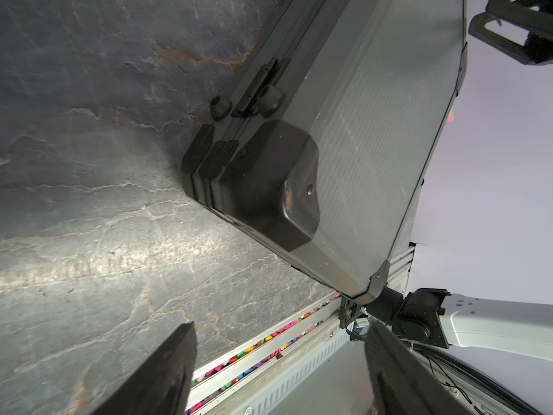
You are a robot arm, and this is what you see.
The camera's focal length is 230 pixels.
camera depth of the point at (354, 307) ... 17in
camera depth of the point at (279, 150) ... 4in
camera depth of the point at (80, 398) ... 6in
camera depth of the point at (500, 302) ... 13in
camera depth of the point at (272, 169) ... 4in
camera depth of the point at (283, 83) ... 5in
